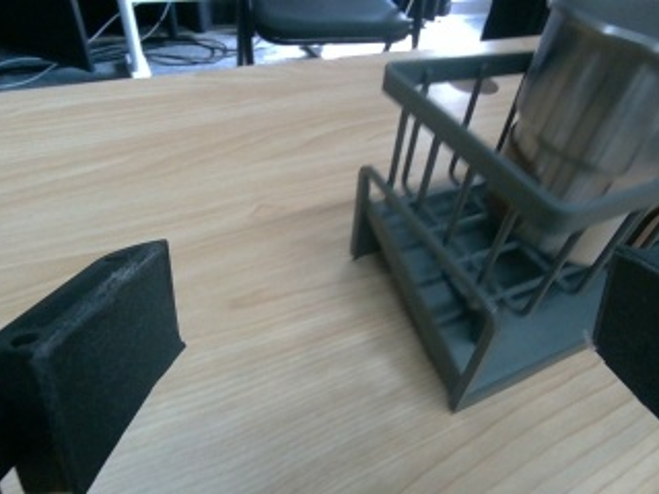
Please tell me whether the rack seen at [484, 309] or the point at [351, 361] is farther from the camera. The point at [351, 361].
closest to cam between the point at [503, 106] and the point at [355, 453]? The point at [355, 453].
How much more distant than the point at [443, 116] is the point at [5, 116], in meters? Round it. 0.17m.
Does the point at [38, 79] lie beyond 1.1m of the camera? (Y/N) Y.
